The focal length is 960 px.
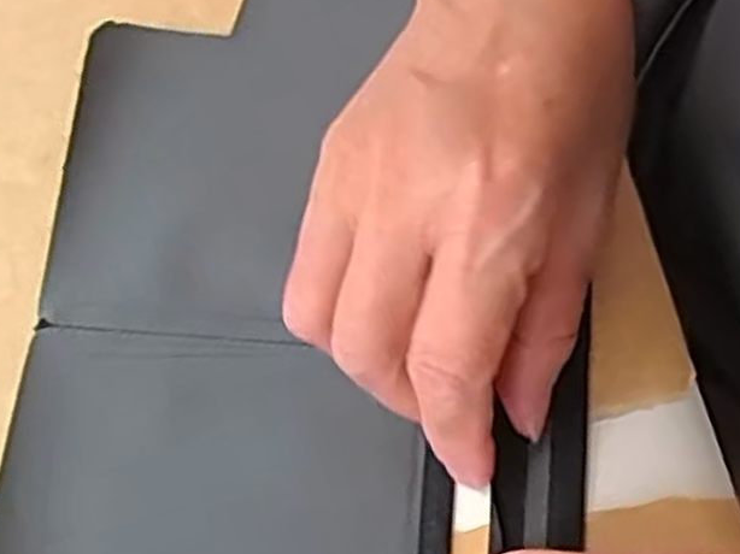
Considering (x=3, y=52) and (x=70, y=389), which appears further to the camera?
(x=3, y=52)

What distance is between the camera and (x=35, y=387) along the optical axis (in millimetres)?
282

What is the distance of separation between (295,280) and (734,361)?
16.9 centimetres

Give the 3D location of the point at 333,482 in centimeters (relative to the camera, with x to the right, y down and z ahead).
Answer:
(-1.0, 5.8, 26.7)

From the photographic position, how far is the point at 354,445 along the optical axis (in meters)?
0.269

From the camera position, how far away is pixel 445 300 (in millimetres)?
226

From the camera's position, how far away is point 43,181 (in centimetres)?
31.1

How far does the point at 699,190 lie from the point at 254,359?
18.1 cm

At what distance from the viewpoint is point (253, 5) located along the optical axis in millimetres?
333

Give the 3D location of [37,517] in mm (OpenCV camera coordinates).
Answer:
(-93, 67, 262)

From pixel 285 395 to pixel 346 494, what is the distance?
3.3 centimetres

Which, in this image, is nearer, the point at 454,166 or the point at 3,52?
the point at 454,166

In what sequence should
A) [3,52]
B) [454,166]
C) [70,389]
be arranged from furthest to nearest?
[3,52]
[70,389]
[454,166]

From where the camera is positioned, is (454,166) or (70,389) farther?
(70,389)

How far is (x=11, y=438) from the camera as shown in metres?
0.275

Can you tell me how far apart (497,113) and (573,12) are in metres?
0.037

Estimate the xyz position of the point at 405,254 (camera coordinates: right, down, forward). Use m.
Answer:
(0.008, -0.005, 0.234)

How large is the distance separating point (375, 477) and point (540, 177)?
3.84 inches

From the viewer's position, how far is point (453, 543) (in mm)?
265

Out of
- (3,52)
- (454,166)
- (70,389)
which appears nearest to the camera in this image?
(454,166)

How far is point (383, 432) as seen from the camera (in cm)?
26.9

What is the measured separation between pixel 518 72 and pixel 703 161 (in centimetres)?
15.2

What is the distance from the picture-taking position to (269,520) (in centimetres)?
26.4
